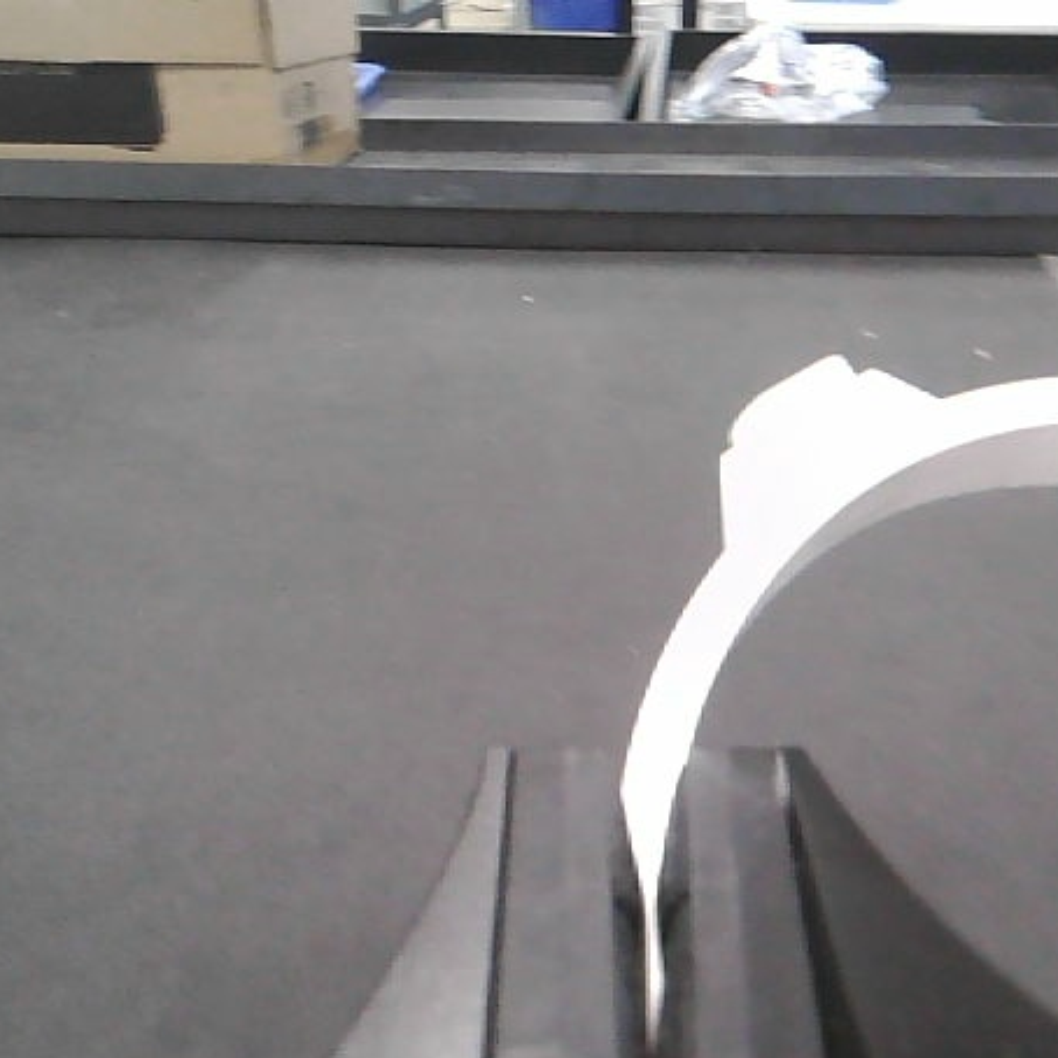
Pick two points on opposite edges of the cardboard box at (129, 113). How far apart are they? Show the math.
Real size ≈ 8.9 cm
Opposite edges: (129, 64), (129, 159)
Size in pixels = 159 - 64 = 95 px
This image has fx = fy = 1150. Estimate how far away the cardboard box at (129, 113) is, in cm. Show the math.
Distance from the camera = focal length * real size / size in pixels = 1150 * 8.9 / 95 = 107.7 cm
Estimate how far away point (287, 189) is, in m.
1.090
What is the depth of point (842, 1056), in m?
0.073
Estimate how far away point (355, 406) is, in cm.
81.2
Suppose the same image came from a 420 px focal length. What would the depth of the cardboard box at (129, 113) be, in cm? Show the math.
Distance from the camera = focal length * real size / size in pixels = 420 * 8.9 / 95 = 39.3 cm
